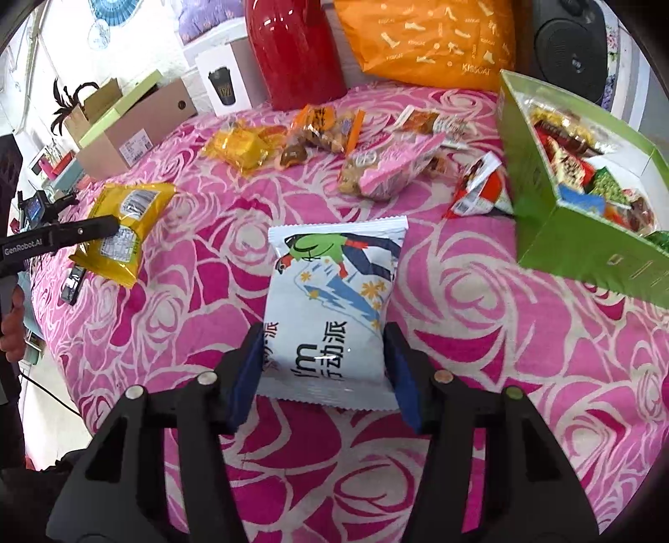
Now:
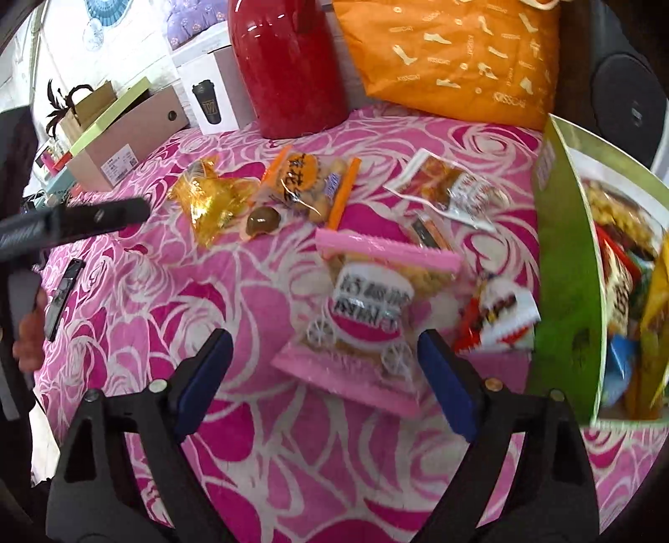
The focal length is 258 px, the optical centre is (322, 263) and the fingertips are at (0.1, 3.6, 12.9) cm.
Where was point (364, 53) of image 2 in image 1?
[359, 39]
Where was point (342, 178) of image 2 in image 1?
[352, 123]
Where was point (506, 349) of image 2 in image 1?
[490, 209]
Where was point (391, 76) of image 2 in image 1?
[381, 56]
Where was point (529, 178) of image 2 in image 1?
[494, 120]
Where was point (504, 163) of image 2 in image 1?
[473, 112]
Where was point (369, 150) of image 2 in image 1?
[369, 110]
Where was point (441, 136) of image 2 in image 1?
[423, 98]
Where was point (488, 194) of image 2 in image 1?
[460, 125]
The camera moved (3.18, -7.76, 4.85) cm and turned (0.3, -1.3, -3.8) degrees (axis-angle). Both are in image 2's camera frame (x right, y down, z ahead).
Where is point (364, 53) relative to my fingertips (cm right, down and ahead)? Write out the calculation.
Same point in image 1: (359, 39)
Lens distortion: too large to triangulate
Estimated depth: about 19.7 cm
Right of the camera: about 4.3 cm
Down from the camera: about -21.6 cm
From the fingertips = (right, down, depth) - fingertips = (4.3, -21.6, 19.7) - (0.1, 3.6, 12.9) = (4.2, -25.2, 6.8) cm
Between the fingers? no
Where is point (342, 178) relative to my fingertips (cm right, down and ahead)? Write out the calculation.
Same point in image 1: (352, 123)
Lens distortion: too large to triangulate
Estimated depth: about 19.6 cm
Right of the camera: about 1.6 cm
Down from the camera: about -6.7 cm
From the fingertips = (right, down, depth) - fingertips = (1.6, -6.7, 19.6) - (0.1, 3.6, 12.9) = (1.5, -10.3, 6.7) cm
Between the fingers? no
